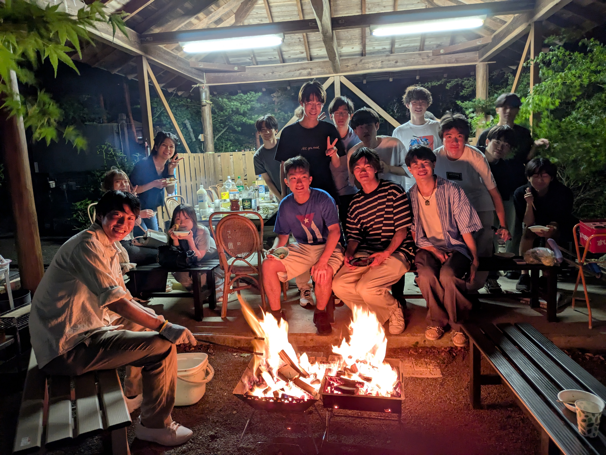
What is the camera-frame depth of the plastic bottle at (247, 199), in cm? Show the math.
Opposite edges: (245, 185), (244, 209)
Physical size parallel to the image plane: about 25.0 cm
Apparent size = sqrt((245 - 244)^2 + (209 - 185)^2) = 24 px
Focal length: about 440 px
Depth = focal length * physical size / apparent size = 440 * 25.0 / 24 = 458.3 cm
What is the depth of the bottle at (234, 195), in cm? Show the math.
Opposite edges: (233, 183), (235, 211)
Physical size parallel to the image plane: about 28.7 cm
Apparent size = sqrt((235 - 233)^2 + (211 - 183)^2) = 28 px
Depth = focal length * physical size / apparent size = 440 * 28.7 / 28 = 451.0 cm
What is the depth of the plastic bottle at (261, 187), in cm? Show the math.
Opposite edges: (259, 174), (264, 199)
Physical size parallel to the image plane: about 30.5 cm
Apparent size = sqrt((264 - 259)^2 + (199 - 174)^2) = 25 px
Depth = focal length * physical size / apparent size = 440 * 30.5 / 25 = 536.8 cm
